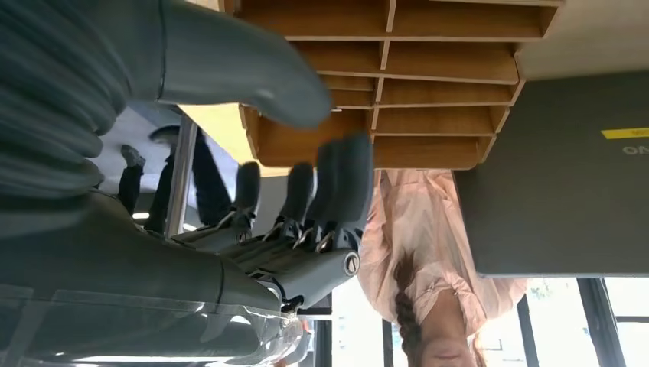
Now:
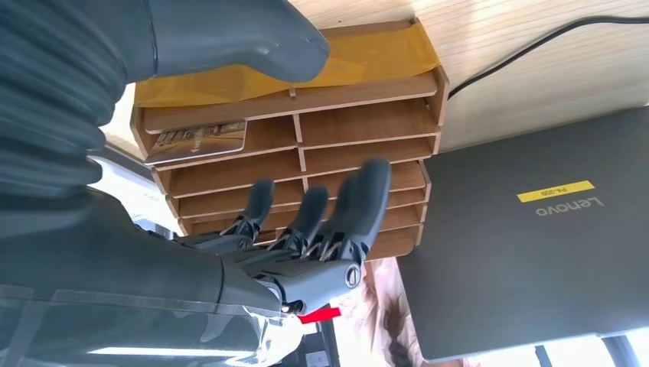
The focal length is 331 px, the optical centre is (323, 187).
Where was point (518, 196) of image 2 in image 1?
[603, 132]
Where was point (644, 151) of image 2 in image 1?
out of view
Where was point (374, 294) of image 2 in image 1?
[389, 244]
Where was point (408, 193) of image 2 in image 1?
[492, 91]
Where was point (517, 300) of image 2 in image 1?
[591, 230]
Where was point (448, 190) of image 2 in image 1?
[519, 118]
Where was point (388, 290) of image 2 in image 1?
[405, 240]
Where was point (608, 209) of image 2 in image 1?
out of view
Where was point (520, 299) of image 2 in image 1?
[594, 230]
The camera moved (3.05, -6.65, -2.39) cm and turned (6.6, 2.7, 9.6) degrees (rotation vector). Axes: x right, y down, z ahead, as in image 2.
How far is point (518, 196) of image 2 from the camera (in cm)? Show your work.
Match in image 1: (603, 132)
Lens distortion: small
Corrected for the turn = (603, 132) rotated by (-6.6, -2.7, -9.6) degrees = (563, 130)
Shift in y = 130 − 196 = -66 px
Pixels from centre = 130 − 187 = -57 px
Depth = (focal length × move down − pixels from centre × move ahead) ÷ shift = (331 × (-6.65) − (-57) × (-2.39)) ÷ (-66) = (-2201.15 − 136.23) ÷ (-66) = -2337.38 ÷ (-66) = 35.4 cm
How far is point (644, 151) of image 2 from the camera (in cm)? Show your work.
Match in image 1: out of view, so can't triangulate
Depth ≈ 34.7 cm
